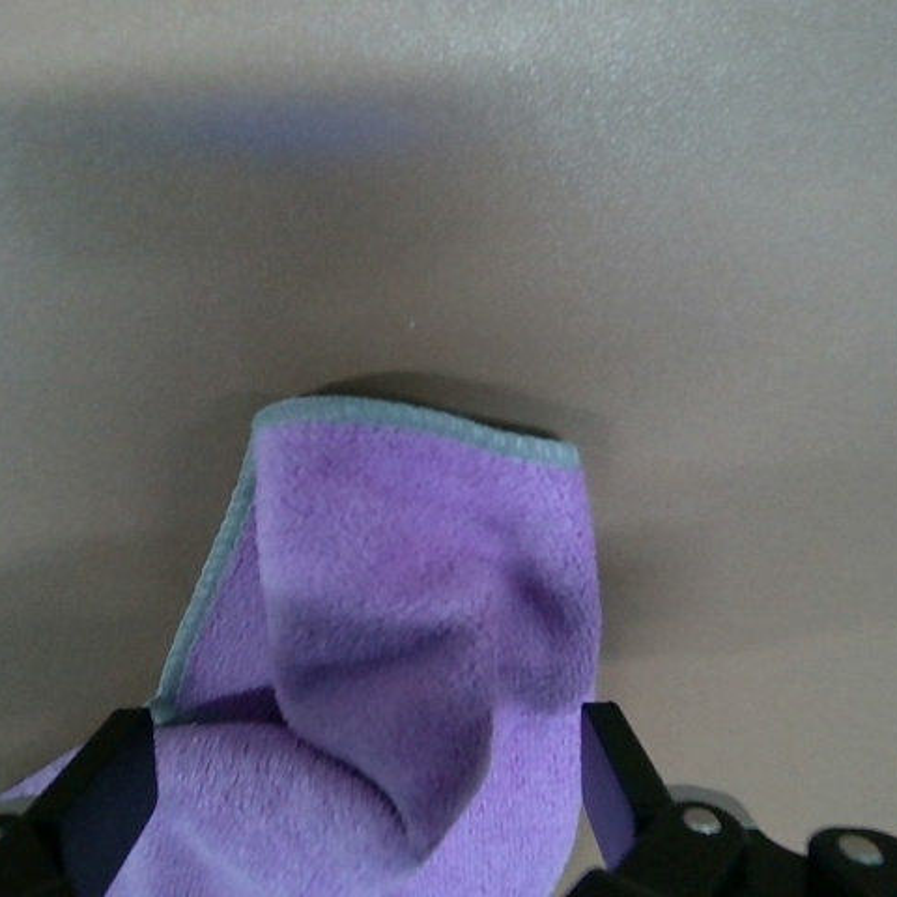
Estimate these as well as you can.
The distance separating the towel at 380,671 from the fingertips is 0.014 metres.
